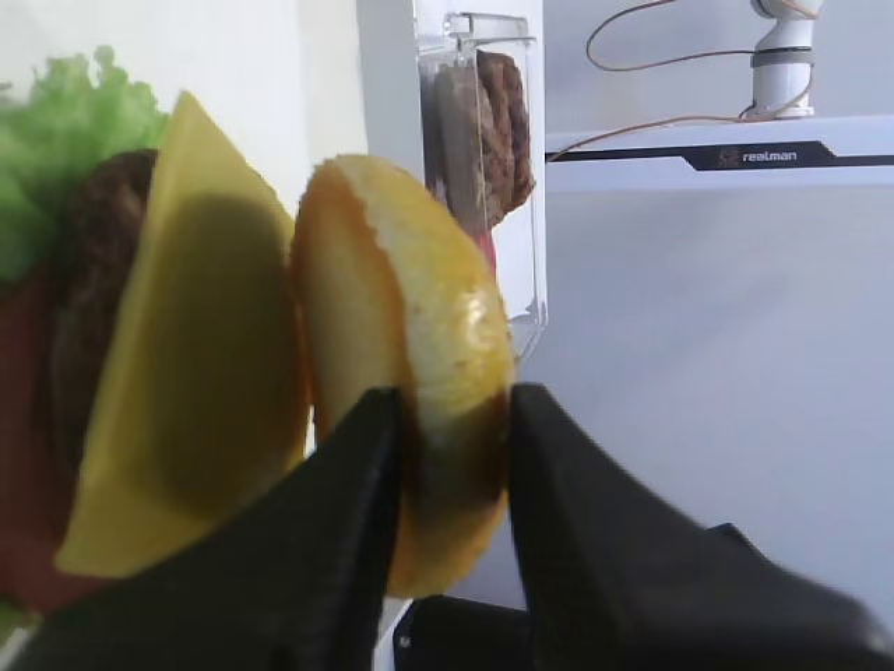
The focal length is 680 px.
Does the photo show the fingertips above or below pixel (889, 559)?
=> above
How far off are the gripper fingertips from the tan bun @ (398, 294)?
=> 3.2 cm
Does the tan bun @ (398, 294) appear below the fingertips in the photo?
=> no
